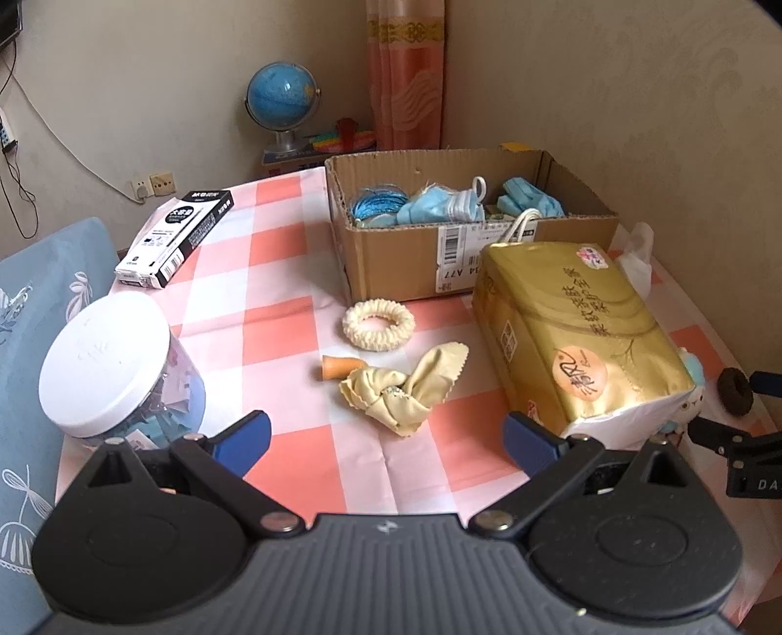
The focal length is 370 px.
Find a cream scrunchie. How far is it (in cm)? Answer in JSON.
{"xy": [378, 325], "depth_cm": 25.5}
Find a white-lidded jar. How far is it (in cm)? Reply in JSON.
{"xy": [113, 367], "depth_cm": 15.2}
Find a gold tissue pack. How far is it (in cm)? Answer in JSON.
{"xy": [577, 332], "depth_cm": 17.2}
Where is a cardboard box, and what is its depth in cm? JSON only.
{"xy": [391, 254], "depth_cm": 23.4}
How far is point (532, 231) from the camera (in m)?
0.241
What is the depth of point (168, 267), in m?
0.300
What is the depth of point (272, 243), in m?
0.335
